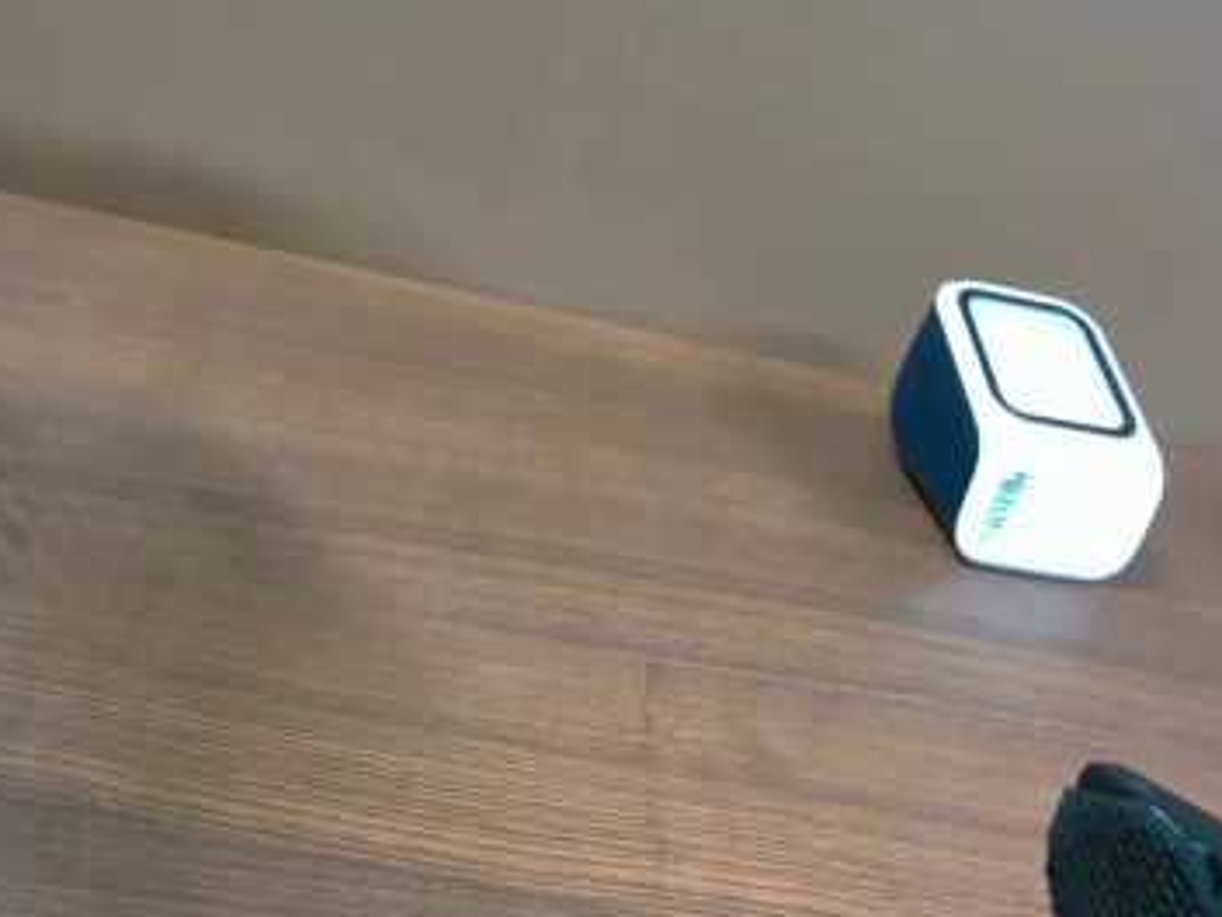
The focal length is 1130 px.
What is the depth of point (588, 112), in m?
0.583
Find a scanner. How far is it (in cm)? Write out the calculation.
Position in the image: (1029, 432)
Edges: (889, 406), (1161, 461)
Size in the image = sqrt((1161 - 889)^2 + (461 - 406)^2) = 278 px
True size ≈ 12.1 cm
Distance from the camera = focal length * true size / size in the image = 1130 * 12.1 / 278 = 49.2 cm
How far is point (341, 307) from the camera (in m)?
0.579
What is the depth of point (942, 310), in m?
0.522
